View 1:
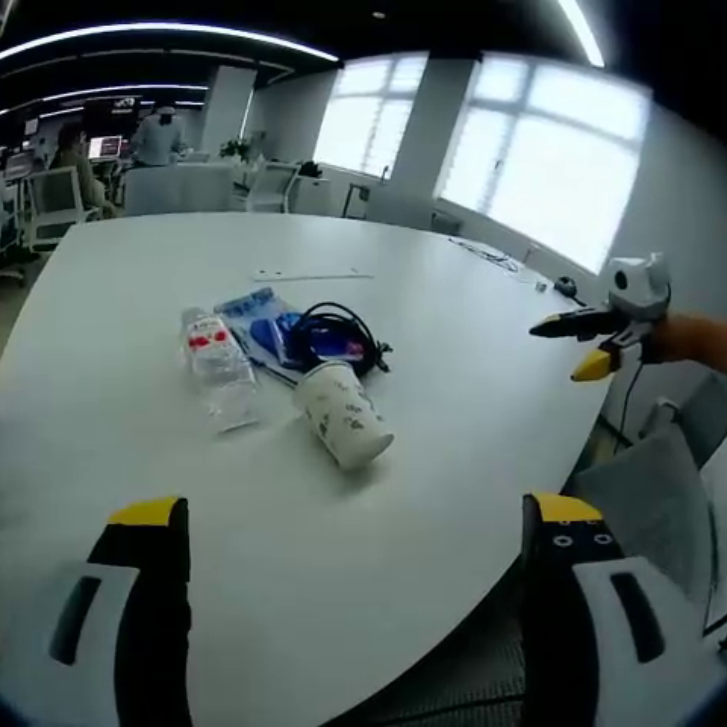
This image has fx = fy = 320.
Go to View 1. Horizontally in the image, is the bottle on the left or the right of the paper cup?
left
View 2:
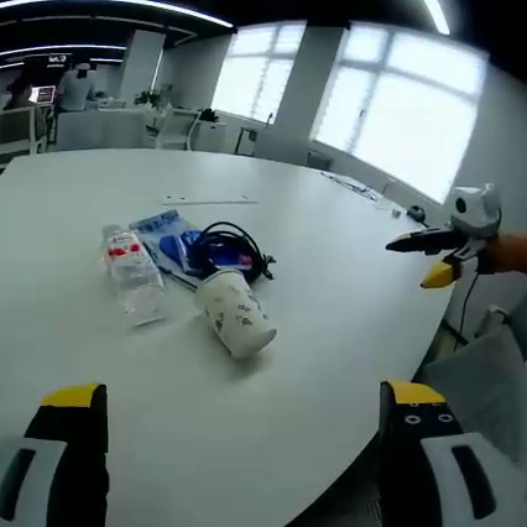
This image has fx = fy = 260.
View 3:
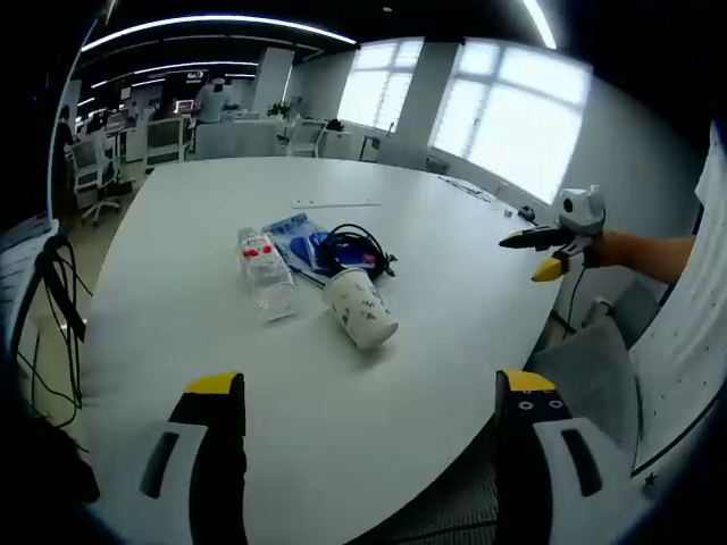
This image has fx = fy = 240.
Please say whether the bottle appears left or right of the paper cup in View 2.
left
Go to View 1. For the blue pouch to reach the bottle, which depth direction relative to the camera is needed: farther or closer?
closer
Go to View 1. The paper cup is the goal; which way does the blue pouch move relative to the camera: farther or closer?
closer
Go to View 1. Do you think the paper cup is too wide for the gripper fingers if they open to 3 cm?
Yes.
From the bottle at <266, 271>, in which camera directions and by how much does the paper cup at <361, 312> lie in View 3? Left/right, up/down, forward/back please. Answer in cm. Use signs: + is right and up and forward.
12.1, -4.5, -2.0
